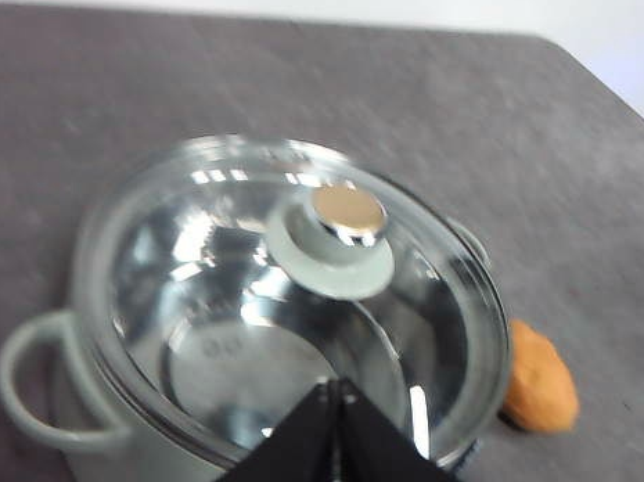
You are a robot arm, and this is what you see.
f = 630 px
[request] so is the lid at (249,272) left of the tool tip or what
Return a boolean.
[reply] true
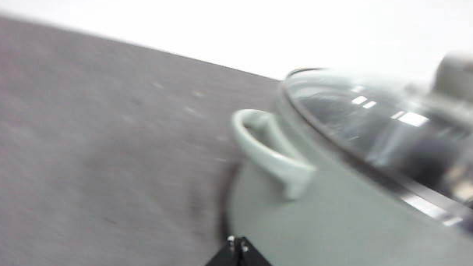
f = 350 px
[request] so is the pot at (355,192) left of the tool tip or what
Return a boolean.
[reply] false
